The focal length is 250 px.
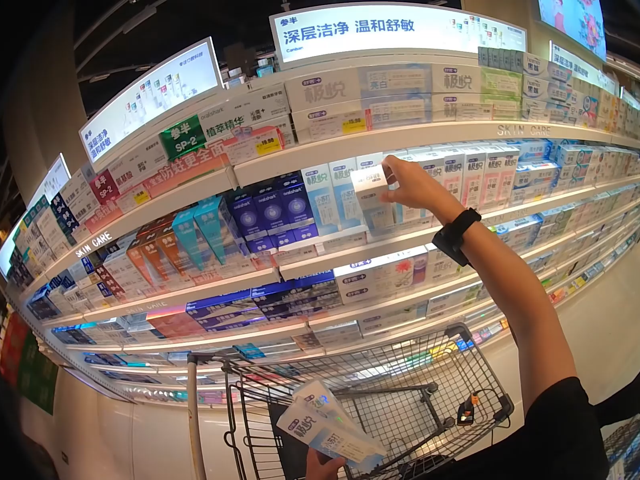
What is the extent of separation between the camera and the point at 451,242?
30.6 centimetres

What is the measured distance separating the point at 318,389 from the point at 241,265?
1.025 ft

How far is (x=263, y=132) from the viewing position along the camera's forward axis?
0.35 m

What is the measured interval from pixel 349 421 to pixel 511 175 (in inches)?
25.70

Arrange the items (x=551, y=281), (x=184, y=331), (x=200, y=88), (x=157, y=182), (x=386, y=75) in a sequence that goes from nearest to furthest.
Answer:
(x=386, y=75) → (x=157, y=182) → (x=200, y=88) → (x=184, y=331) → (x=551, y=281)

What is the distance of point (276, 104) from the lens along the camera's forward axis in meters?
0.34

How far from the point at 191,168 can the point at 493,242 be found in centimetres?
48.1

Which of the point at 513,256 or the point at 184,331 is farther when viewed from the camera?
the point at 184,331

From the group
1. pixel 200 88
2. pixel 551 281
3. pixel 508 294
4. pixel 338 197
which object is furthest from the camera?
pixel 551 281

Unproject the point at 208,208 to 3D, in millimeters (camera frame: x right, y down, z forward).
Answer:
(-224, -63, 456)

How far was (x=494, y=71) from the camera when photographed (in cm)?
29.3

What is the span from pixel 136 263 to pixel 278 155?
45.7 cm

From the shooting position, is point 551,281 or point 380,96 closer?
point 380,96

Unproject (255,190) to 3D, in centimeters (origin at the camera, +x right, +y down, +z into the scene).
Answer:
(-14.3, -10.7, 51.8)

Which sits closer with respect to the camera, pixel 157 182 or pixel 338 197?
pixel 157 182

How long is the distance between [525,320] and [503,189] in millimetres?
422

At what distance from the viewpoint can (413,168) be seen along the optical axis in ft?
1.11

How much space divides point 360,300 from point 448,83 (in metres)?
0.58

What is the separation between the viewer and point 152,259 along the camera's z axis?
0.49 m

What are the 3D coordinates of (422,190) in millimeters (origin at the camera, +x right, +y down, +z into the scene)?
(141, -71, 319)

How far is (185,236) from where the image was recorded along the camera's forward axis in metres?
0.47

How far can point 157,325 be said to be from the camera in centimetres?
65.4

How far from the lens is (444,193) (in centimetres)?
31.4
